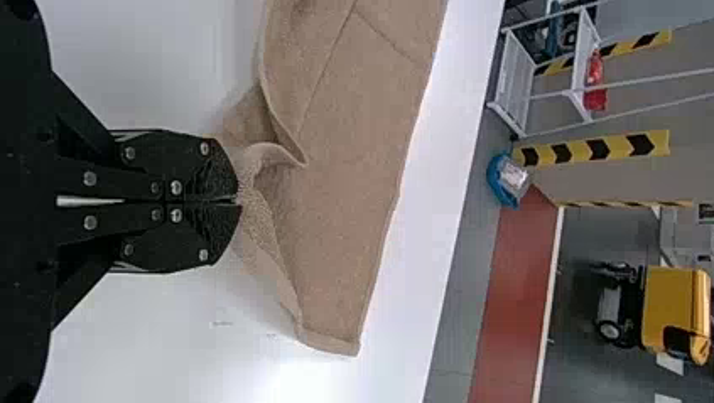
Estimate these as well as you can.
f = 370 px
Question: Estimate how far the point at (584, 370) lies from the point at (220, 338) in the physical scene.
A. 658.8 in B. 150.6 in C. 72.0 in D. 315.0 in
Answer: B

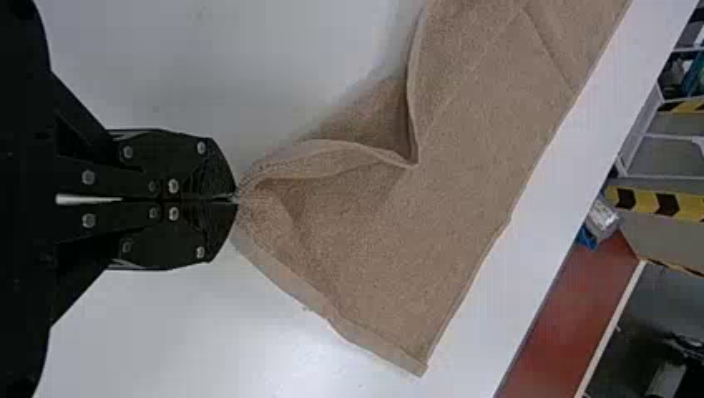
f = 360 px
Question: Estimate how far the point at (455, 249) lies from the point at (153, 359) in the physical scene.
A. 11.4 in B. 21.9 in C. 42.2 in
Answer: A

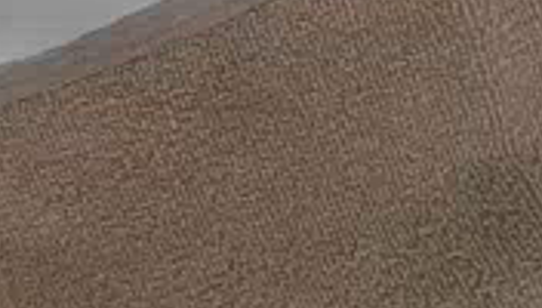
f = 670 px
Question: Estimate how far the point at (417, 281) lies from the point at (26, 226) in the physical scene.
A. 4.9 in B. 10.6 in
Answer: A

